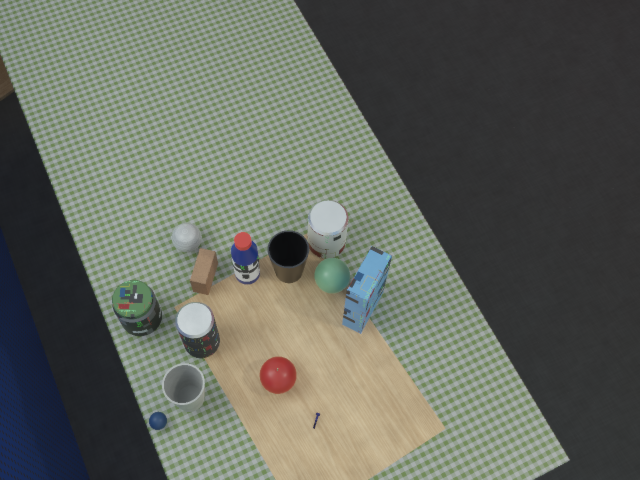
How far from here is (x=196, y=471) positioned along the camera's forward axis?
140.1 centimetres

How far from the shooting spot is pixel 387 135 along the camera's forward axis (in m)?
2.654

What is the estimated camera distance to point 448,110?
2.701 metres

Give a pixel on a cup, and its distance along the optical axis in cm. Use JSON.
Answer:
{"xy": [184, 386], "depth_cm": 145.9}

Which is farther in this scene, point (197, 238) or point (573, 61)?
point (573, 61)

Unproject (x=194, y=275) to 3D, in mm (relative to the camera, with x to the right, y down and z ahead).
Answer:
(-230, 65, 1496)

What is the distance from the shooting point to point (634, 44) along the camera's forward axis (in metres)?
2.837

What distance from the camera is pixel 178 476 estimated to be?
55.00 inches

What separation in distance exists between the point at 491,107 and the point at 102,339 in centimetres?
144.3

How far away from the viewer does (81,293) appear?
7.857 ft

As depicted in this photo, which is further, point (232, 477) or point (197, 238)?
point (197, 238)

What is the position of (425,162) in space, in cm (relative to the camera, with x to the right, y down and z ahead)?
(33.7, -24.8, 261.3)

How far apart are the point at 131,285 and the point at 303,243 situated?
316 millimetres

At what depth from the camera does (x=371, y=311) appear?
1.505 metres

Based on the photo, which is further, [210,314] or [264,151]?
[264,151]

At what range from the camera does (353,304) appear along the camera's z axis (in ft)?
4.613

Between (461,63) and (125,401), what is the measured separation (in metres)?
1.554

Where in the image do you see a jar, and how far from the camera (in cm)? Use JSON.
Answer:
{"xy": [136, 308], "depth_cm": 141.9}

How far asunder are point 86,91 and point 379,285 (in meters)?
0.781
